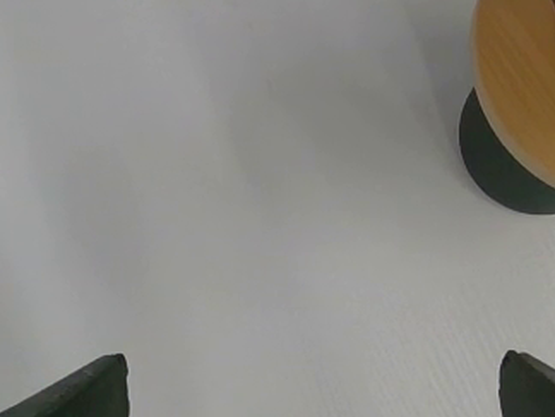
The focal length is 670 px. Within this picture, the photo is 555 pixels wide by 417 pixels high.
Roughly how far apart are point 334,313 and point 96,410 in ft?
0.83

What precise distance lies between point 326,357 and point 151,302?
10.4cm

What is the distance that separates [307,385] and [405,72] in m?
0.18

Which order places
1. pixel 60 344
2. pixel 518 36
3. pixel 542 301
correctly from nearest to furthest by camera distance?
pixel 518 36
pixel 542 301
pixel 60 344

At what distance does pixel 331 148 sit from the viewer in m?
0.38

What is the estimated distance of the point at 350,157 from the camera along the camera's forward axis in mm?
381

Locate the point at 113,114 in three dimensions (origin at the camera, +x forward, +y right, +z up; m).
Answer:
(0.399, -0.093, 0.053)

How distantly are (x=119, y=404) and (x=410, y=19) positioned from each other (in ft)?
1.01

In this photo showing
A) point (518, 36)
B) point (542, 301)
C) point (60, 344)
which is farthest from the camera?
point (60, 344)

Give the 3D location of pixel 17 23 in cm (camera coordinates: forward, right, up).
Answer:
(41.4, -15.0, 10.6)

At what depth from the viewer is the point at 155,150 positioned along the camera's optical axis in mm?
394

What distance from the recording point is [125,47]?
0.41 meters

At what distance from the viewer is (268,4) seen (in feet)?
1.31

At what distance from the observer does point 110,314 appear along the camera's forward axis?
38.3cm

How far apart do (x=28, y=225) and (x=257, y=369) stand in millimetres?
156

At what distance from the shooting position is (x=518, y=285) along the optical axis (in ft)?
1.19

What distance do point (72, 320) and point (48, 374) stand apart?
0.112 ft

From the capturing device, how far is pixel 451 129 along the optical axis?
1.238 ft

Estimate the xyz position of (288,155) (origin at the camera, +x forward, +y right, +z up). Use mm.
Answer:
(385, 7, 29)

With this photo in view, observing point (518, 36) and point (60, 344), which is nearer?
point (518, 36)

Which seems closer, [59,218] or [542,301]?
[542,301]

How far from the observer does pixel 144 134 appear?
396mm
